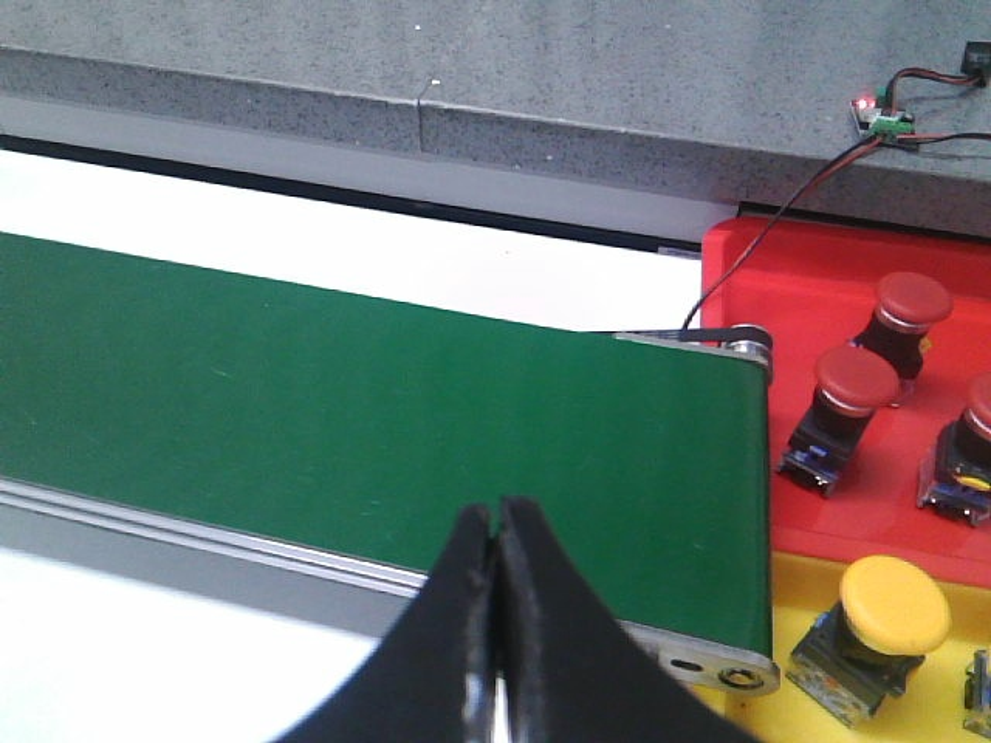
Question: In the displayed image, does the red tray @ (x=810, y=277) lie down or up relative to the yellow tray @ (x=926, y=715)?
Answer: up

Question: The red tray @ (x=810, y=277) is the goal; which way does the yellow tray @ (x=926, y=715) move relative to the camera: farther or closer?
Answer: farther

Question: is the yellow button @ (x=895, y=610) farther from the camera than the red tray @ (x=810, y=277) or closer? one word please
Answer: closer

Question: camera frame: the location of the red button @ (x=914, y=297) relative to the red tray @ (x=810, y=277), as left/right, up/down, forward/back distances?
Answer: 0.3 centimeters to the right, then 2.2 centimeters down, then 12.0 centimeters back

Question: Considering only width, is the yellow button @ (x=895, y=610) too wide to pass between fingers opened to 9 centimeters?
Answer: no

Question: relative to the red tray @ (x=810, y=277), is the yellow button @ (x=895, y=610) down or up in the photo
Answer: down

